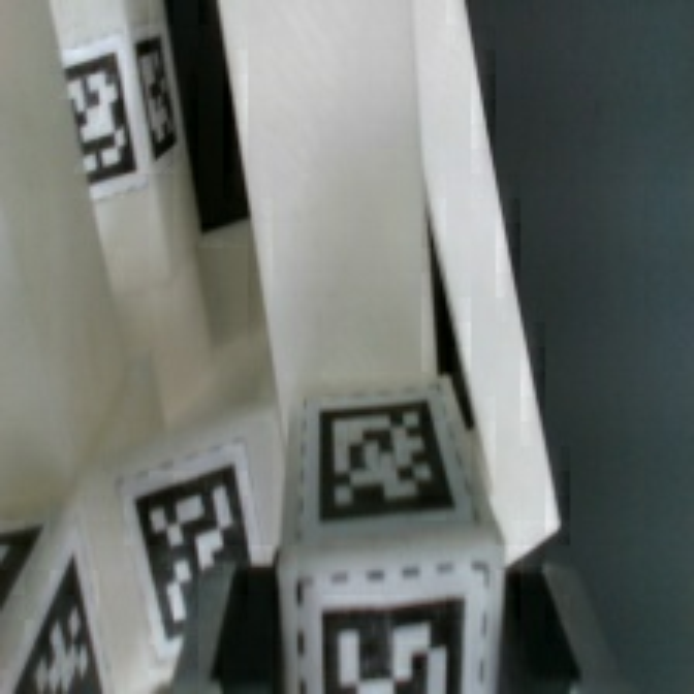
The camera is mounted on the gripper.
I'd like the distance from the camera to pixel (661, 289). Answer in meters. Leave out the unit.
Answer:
0.194
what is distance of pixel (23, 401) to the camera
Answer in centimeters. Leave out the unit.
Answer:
9.0
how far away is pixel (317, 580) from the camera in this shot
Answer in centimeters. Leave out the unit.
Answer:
6.3
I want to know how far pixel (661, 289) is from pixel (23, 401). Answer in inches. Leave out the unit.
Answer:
8.3
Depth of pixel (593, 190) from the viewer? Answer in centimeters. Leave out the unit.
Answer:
18.5
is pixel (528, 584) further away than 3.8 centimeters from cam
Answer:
Yes
